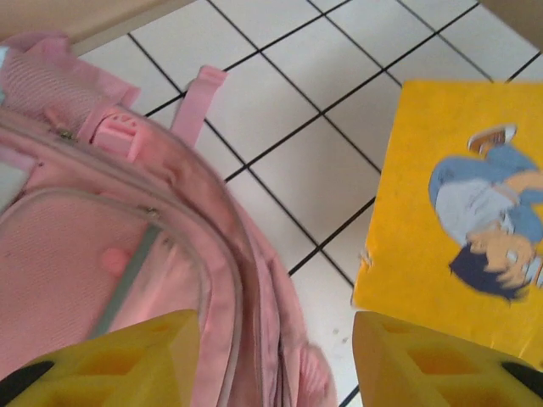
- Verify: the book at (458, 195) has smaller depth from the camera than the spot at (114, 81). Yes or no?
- yes
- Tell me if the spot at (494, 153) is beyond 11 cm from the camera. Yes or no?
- yes
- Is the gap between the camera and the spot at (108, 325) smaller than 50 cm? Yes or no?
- yes
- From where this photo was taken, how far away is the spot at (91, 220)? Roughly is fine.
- 23 cm
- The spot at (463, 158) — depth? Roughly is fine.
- 20 cm
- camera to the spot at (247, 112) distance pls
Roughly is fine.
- 33 cm
